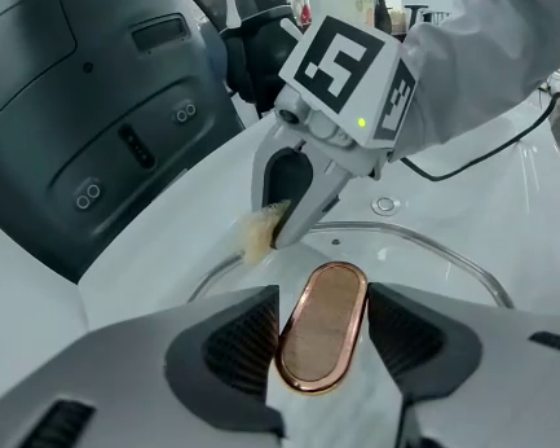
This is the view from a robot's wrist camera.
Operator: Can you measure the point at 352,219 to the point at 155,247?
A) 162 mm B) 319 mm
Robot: B)
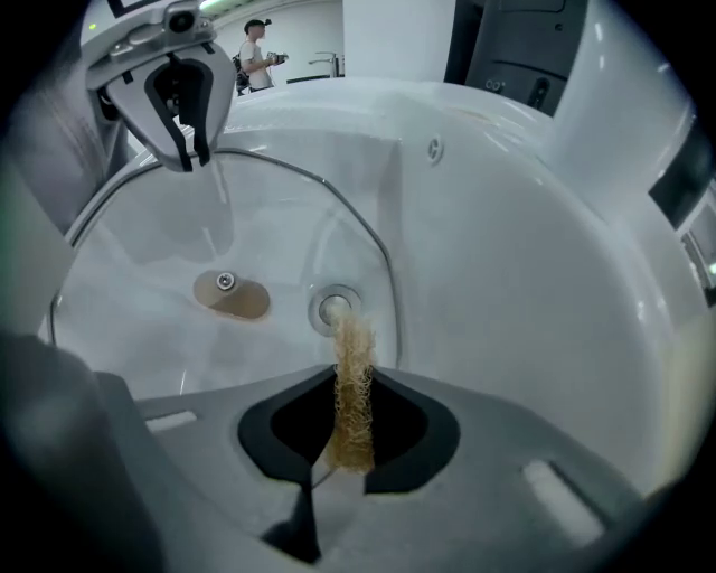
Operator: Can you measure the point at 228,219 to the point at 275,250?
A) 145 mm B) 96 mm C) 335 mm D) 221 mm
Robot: B)
